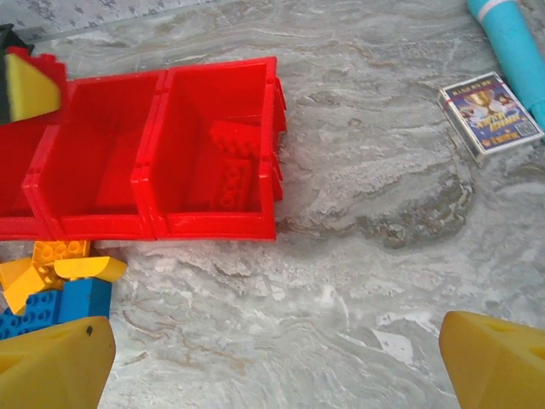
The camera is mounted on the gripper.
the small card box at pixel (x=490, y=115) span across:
7 cm
